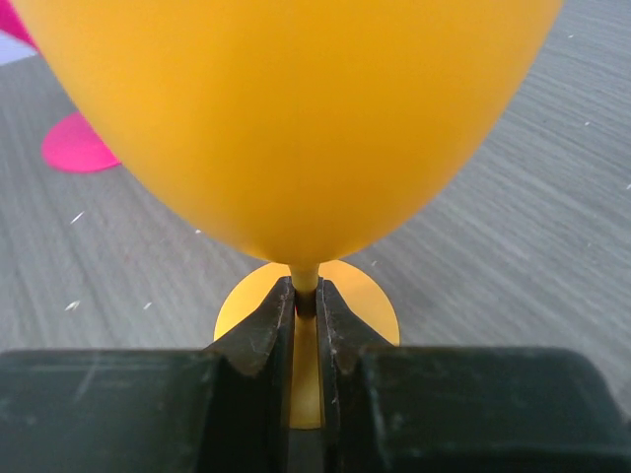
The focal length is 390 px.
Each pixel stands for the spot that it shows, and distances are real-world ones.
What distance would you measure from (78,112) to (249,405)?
285 millimetres

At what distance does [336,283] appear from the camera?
17.0cm

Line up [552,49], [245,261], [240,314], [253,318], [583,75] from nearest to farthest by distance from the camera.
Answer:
1. [253,318]
2. [240,314]
3. [245,261]
4. [583,75]
5. [552,49]

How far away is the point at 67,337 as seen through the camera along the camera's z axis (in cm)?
16.2

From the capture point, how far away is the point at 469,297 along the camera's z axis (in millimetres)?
166

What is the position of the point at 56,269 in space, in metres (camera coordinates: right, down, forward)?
(-0.122, 0.014, 0.185)

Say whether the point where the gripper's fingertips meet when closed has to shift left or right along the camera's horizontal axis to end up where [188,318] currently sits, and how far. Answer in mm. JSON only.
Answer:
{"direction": "left", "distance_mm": 50}

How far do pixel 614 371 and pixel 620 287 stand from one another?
42 mm

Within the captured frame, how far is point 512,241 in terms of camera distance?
183 mm

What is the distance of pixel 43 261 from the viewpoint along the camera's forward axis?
0.617ft

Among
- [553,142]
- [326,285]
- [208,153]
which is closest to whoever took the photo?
[208,153]

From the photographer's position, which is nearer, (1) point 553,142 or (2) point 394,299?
(2) point 394,299

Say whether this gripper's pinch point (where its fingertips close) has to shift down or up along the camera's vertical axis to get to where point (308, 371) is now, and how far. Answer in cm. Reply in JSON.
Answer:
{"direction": "down", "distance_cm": 3.1}

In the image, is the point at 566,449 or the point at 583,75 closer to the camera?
the point at 566,449

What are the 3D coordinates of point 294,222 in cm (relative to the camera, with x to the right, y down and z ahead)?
(-0.3, -0.3, 6.8)

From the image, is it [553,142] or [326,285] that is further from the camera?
[553,142]

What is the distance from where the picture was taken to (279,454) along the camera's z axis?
7.9 cm

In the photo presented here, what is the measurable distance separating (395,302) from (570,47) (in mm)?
272

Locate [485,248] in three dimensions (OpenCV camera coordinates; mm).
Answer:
(82, 4, 181)

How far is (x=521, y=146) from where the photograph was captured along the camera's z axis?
0.226 metres

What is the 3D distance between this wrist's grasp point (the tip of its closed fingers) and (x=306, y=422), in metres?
0.048

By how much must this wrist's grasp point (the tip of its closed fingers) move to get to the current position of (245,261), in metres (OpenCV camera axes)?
(-0.028, -0.008, 0.033)

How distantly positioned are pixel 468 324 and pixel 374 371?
5.43 inches

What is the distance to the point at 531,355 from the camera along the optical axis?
34 millimetres

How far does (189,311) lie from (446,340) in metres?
0.108

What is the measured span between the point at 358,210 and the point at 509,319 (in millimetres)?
123

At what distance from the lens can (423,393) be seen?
32 millimetres
